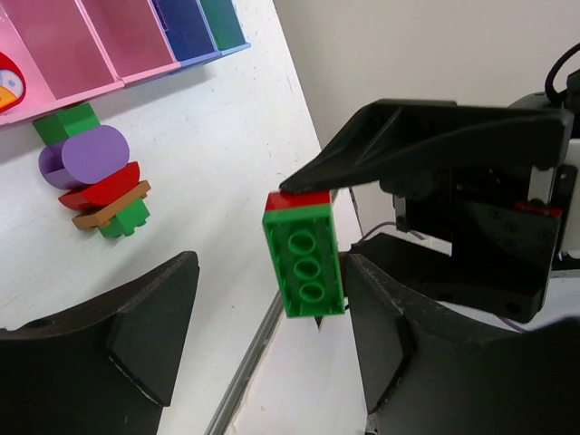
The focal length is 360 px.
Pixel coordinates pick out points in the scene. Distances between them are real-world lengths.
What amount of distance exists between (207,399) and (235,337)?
82mm

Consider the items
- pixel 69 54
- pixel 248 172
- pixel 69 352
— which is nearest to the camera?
pixel 69 352

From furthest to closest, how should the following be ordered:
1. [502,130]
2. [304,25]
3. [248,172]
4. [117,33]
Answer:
[304,25], [248,172], [117,33], [502,130]

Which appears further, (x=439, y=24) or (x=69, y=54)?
(x=439, y=24)

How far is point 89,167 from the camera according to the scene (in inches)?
10.90

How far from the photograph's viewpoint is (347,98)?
0.838m

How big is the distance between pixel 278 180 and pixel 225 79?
0.622 ft

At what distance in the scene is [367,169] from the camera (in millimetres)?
169

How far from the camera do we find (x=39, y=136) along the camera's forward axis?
0.906 ft

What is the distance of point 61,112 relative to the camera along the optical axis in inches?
10.33

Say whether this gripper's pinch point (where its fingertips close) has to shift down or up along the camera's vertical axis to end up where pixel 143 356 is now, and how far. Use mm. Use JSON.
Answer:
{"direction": "down", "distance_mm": 20}

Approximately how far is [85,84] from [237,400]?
1.297 feet

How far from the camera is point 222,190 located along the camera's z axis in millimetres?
478

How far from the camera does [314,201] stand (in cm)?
16.7

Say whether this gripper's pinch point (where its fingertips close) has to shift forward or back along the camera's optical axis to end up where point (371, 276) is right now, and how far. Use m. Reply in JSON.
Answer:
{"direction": "back", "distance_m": 0.037}

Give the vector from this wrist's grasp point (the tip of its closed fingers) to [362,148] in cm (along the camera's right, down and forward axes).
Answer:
(4.9, -5.6, 4.5)

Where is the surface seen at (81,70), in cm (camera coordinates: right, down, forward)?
(-15.2, -11.3, 26.4)

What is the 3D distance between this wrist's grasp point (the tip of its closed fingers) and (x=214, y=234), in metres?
0.313

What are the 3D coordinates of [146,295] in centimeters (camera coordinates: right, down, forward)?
(-3.7, 2.0, 9.7)

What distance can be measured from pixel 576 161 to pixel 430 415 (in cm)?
15.2

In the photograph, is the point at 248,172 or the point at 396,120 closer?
the point at 396,120

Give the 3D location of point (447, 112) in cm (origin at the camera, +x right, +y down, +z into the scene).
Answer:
(8.0, -5.3, 17.3)

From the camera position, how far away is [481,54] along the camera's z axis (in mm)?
699

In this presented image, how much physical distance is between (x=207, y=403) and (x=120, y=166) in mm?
284

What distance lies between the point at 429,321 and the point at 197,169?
395 millimetres

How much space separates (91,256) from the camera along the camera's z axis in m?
0.303
